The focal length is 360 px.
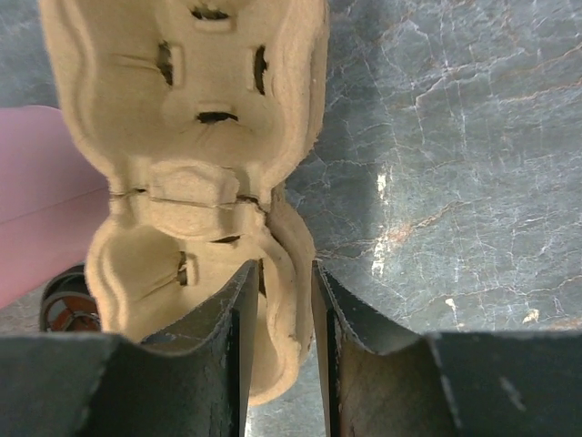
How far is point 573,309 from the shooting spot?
0.684 feet

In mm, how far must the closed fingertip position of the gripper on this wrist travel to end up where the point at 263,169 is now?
43

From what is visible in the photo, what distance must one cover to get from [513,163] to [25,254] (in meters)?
0.25

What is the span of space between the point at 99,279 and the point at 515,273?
22.5 centimetres

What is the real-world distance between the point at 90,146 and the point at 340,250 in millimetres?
145

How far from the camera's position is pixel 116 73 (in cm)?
15.0

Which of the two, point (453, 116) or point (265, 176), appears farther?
point (453, 116)

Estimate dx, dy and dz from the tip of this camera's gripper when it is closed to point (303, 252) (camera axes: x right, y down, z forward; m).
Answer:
(0.008, -0.006, 0.009)

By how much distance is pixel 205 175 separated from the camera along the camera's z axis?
150mm

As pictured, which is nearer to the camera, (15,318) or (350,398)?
(350,398)

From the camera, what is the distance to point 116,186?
0.15 metres

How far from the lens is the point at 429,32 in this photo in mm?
176

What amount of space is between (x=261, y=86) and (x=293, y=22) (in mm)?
41

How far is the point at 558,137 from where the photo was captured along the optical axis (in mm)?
182

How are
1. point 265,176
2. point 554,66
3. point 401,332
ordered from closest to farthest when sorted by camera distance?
point 401,332 < point 265,176 < point 554,66

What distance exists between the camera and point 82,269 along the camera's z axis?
9.92 inches

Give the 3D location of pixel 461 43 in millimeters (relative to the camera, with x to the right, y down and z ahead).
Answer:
(86, -88, 176)

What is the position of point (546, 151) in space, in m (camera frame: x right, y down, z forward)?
(0.135, -0.035, 0.185)

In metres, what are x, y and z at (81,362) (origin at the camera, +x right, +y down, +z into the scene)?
(-0.019, 0.013, 0.032)

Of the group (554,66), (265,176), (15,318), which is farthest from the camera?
(15,318)

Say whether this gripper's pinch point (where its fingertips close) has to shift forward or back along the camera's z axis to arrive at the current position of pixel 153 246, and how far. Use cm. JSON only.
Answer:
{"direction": "forward", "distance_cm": 3.1}

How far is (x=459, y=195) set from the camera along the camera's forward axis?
0.20m

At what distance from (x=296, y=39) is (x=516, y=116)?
0.13 metres

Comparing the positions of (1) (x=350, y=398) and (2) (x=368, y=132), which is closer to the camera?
(1) (x=350, y=398)

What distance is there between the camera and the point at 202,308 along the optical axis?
0.10m

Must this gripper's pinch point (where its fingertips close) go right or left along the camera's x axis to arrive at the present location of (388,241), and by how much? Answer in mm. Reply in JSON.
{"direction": "right", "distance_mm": 62}
